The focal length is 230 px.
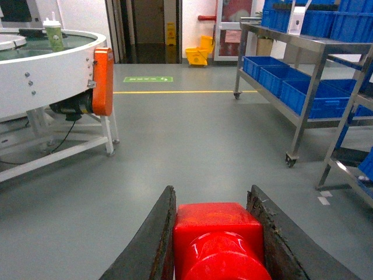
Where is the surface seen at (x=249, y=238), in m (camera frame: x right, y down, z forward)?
(0.021, 0.032, 0.081)

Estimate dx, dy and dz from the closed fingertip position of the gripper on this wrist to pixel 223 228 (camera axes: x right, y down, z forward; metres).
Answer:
(0.003, 0.005, -0.021)

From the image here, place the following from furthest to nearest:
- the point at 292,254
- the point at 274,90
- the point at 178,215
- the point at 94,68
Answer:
the point at 274,90
the point at 94,68
the point at 178,215
the point at 292,254

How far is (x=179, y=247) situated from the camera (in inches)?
3.17

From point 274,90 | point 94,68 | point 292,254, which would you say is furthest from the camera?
point 274,90

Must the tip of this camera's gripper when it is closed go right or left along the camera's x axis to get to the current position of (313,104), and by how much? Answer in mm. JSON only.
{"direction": "right", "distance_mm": 836}

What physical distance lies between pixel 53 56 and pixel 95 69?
307 millimetres

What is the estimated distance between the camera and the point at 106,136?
182.2 centimetres

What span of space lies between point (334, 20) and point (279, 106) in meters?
0.691

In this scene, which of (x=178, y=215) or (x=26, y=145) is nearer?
(x=178, y=215)

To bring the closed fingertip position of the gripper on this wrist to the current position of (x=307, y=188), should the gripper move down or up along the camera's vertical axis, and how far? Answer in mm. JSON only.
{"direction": "down", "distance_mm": 271}

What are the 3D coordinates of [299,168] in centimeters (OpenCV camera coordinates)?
(85.1, 17.4, 180.3)

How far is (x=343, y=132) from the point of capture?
136.4 cm

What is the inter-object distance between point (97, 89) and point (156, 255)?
160.2 cm

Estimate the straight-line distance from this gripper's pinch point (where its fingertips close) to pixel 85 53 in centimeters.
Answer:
155.4

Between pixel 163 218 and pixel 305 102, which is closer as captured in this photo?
pixel 163 218

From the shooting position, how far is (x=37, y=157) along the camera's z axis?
1.846 metres

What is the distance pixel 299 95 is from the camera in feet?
5.543

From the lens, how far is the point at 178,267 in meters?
0.079

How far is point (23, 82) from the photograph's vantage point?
3.686ft

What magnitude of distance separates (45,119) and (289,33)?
2.074 metres

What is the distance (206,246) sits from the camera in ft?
0.250

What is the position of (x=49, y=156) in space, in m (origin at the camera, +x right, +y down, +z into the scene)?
(-0.946, 0.070, 1.586)

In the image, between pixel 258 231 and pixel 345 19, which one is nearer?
pixel 258 231

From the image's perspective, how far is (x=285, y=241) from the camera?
6.8cm

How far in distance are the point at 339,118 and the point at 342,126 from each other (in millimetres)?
378

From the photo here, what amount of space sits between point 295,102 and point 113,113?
56.72 inches
